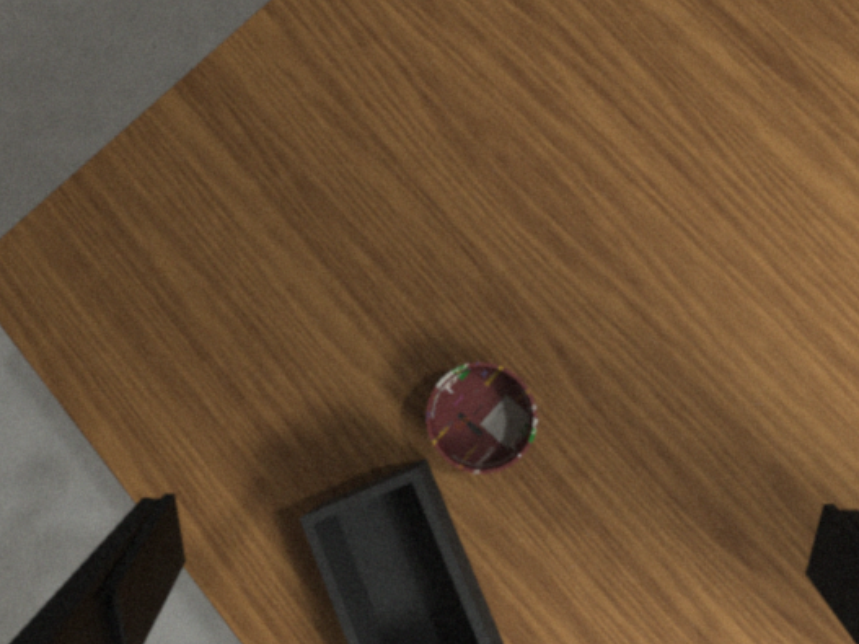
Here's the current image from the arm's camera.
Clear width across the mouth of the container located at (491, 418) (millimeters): 71
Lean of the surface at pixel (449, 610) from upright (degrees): 90
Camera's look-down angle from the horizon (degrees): 82
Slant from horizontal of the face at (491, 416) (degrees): 0
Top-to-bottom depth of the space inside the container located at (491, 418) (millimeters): 36
